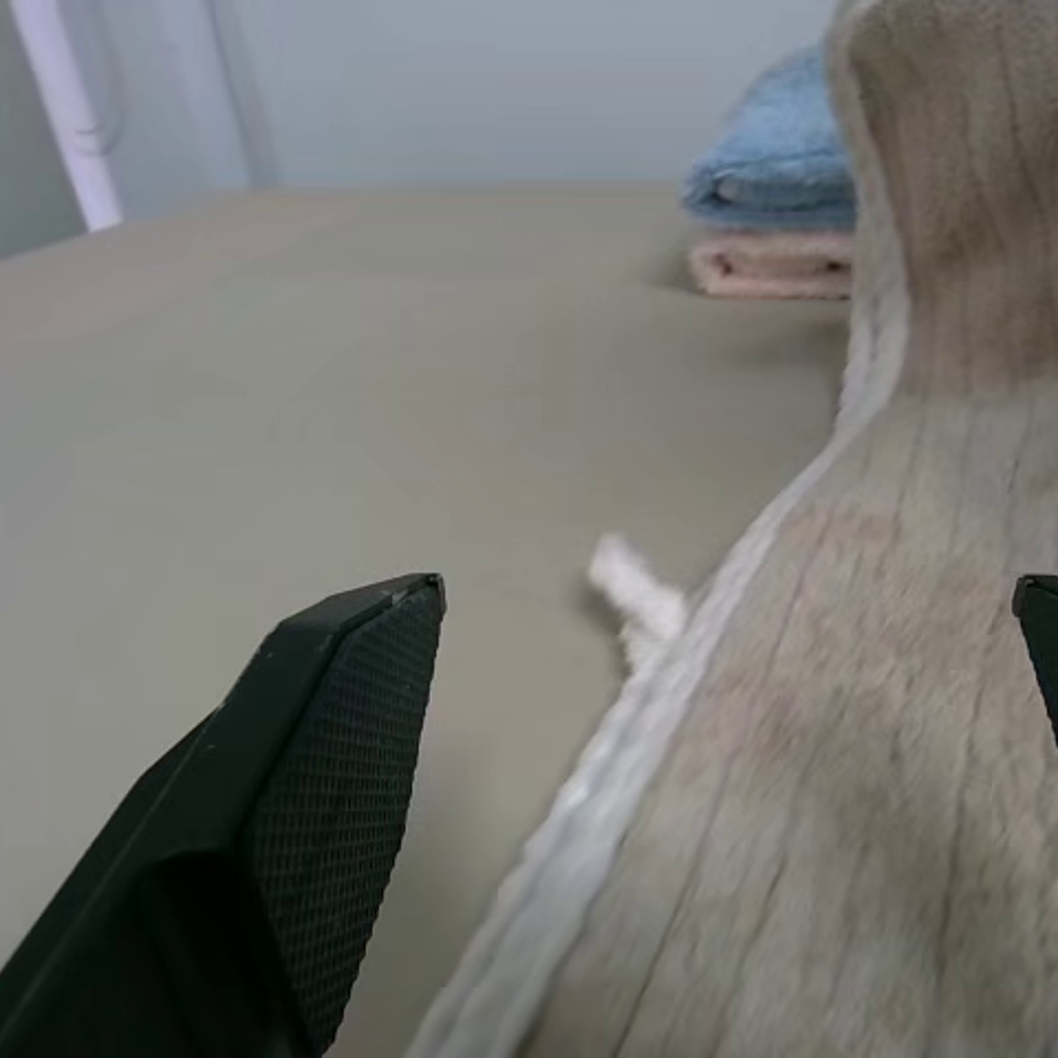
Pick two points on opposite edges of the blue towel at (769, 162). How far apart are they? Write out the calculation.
Physical size ~ 6.8 cm
Opposite edges: (769, 73), (769, 230)
Size in the image = 230 - 73 = 157 px
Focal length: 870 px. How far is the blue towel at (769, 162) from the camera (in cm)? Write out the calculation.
Depth = focal length * physical size / size in the image = 870 * 6.8 / 157 = 37.7 cm
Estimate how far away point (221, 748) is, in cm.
6.4
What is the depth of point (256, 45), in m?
0.822
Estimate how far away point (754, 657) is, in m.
0.171
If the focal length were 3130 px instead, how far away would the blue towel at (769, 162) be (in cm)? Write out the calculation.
Depth = focal length * physical size / size in the image = 3130 * 6.8 / 157 = 135.6 cm
